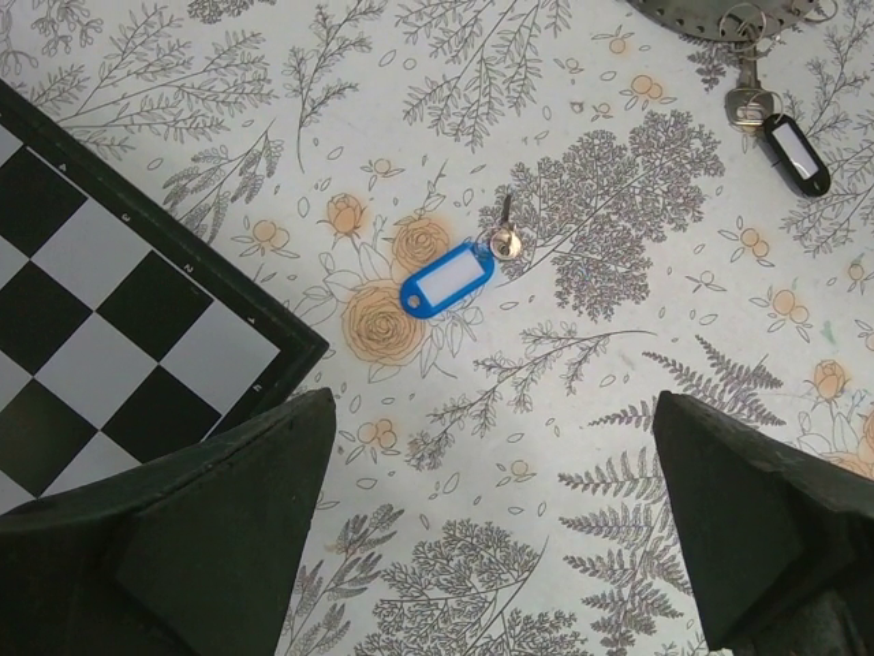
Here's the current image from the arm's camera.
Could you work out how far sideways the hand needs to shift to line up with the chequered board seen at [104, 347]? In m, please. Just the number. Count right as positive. -0.165
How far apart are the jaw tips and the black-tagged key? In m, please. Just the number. 0.241
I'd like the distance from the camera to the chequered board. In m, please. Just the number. 0.246
